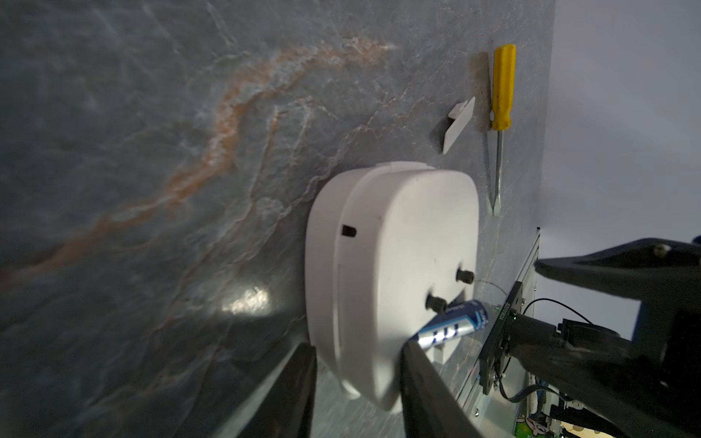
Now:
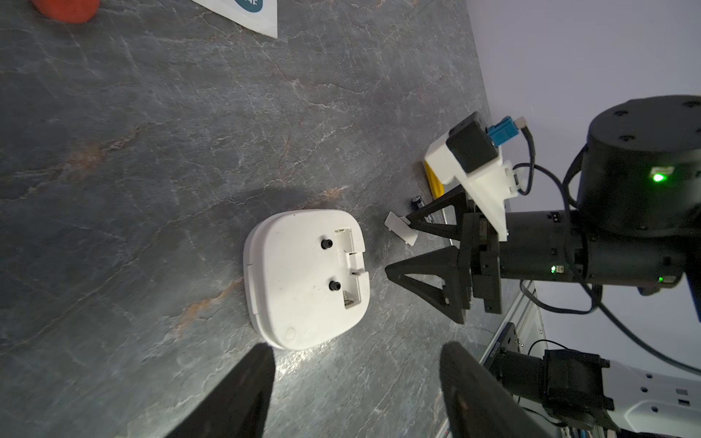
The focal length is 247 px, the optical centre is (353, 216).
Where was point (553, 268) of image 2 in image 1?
moved
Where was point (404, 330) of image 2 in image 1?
hidden
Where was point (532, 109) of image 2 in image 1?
[614, 19]
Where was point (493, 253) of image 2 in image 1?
moved
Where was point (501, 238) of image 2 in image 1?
moved
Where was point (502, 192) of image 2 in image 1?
moved
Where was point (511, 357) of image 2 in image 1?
[522, 321]
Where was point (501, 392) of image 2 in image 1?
on the gripper
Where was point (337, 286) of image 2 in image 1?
moved
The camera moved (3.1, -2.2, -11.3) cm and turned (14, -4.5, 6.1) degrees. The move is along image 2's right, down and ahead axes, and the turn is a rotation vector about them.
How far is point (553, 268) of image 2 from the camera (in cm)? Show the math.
Match in image 1: it moved, so can't triangulate
Depth by eye ~ 18.1 cm
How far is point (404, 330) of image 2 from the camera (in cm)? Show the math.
Match in image 1: hidden, so can't triangulate
Depth by eye ~ 28.5 cm
